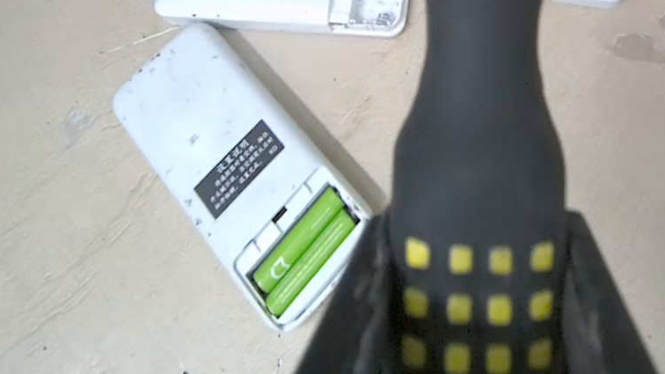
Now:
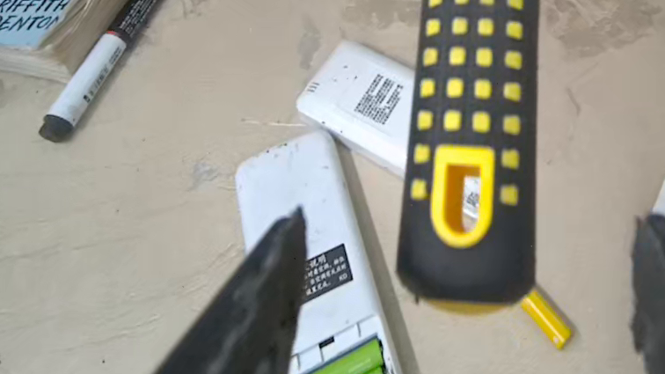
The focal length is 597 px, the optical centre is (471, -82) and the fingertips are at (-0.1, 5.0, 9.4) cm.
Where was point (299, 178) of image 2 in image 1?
[188, 80]
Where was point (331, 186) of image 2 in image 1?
[227, 72]
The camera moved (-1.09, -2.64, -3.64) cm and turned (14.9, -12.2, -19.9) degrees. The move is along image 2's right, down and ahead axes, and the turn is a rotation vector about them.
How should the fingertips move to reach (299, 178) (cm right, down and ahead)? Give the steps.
Match in image 1: (188, 80)
Lens distortion: small, but non-square pixels can throw off triangulation
Depth ≈ 31.9 cm
Right of the camera ≈ -9.2 cm
Down from the camera ≈ 13.0 cm
Offset = (right, down, depth) - fingertips = (-9.2, 13.0, 31.9) - (-0.1, 5.0, 9.4) = (-9.1, 8.0, 22.5) cm
Between the fingers? no
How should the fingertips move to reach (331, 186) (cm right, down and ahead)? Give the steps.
Match in image 1: (227, 72)
Lens distortion: small, but non-square pixels can throw off triangulation
Depth ≈ 31.7 cm
Right of the camera ≈ -7.5 cm
Down from the camera ≈ 13.3 cm
Offset = (right, down, depth) - fingertips = (-7.5, 13.3, 31.7) - (-0.1, 5.0, 9.4) = (-7.4, 8.3, 22.3) cm
Between the fingers? no
